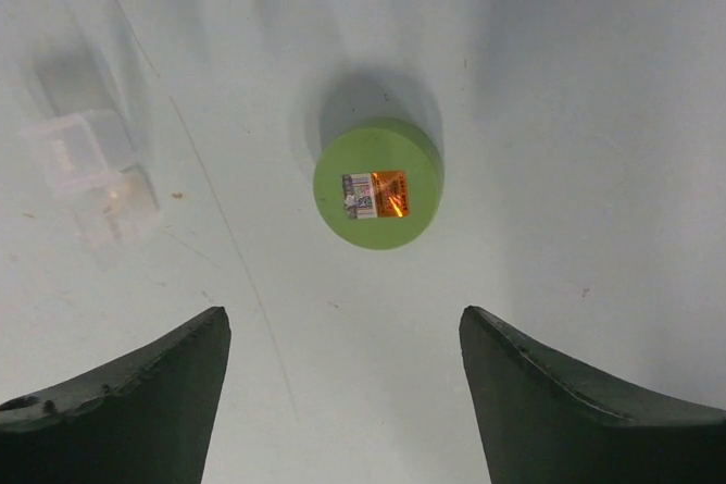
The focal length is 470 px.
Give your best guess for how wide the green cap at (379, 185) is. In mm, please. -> 51mm
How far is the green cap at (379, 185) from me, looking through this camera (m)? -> 0.175m
